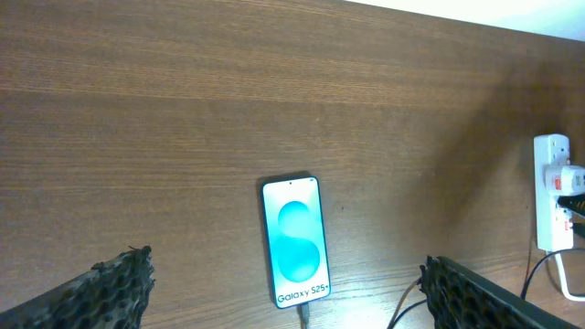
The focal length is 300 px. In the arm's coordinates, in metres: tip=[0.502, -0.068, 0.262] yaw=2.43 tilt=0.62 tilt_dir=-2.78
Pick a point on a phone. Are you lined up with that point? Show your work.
Phone: pixel (291, 199)
Where the gripper would land, going straight down: (217, 209)
Gap right in the picture ~ 0.089 m
Gap up in the picture ~ 0.012 m
Picture right, in the arm's axes = (cos(yaw), sin(yaw)) = (cos(2.43), sin(2.43)) = (-0.757, 0.653)
Picture up, in the arm's axes = (-sin(yaw), cos(yaw)) = (-0.653, -0.757)
Move = gap right * picture right + gap up * picture up = 0.089 * (-0.757, 0.653) + 0.012 * (-0.653, -0.757) = (-0.075, 0.049) m
New position = tip + move = (0.502, -0.068) + (-0.075, 0.049) = (0.427, -0.019) m
Length of the move = sqrt((-0.075)**2 + 0.049**2) = 0.090 m
Lined up (within 0.02 m)? 0.090 >= 0.02, so no
